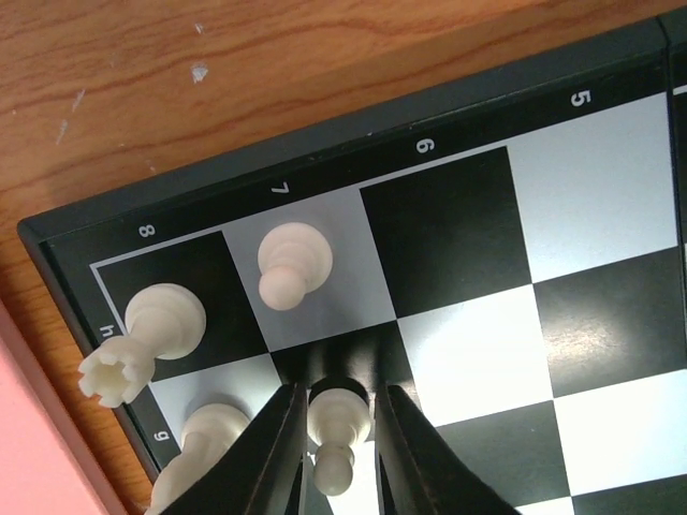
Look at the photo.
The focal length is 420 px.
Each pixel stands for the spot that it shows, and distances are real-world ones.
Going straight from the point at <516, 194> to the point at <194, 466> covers 0.09 m.
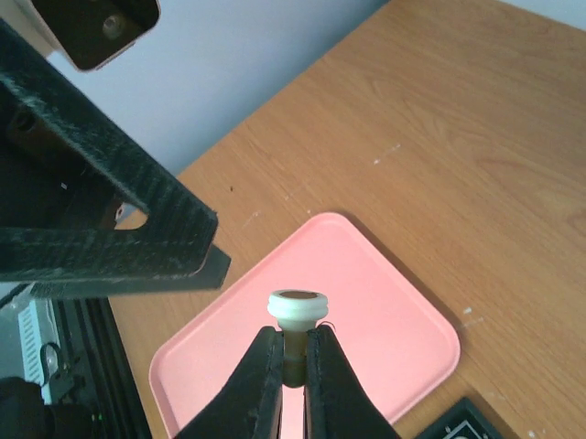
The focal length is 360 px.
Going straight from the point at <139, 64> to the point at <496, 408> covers 0.56 m.
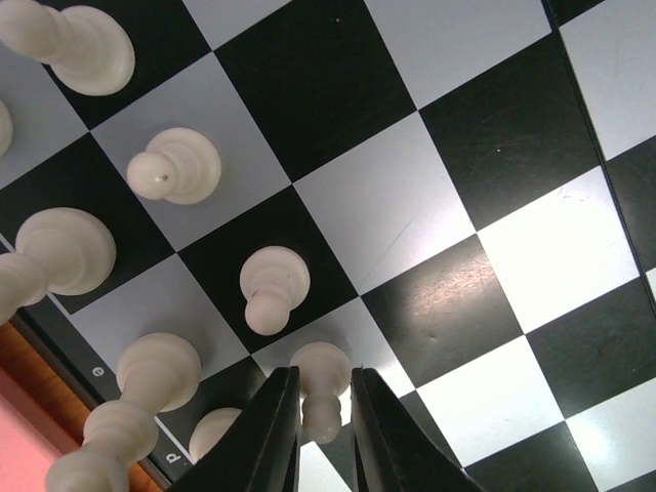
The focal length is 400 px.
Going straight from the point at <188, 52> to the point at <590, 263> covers 0.10 m.
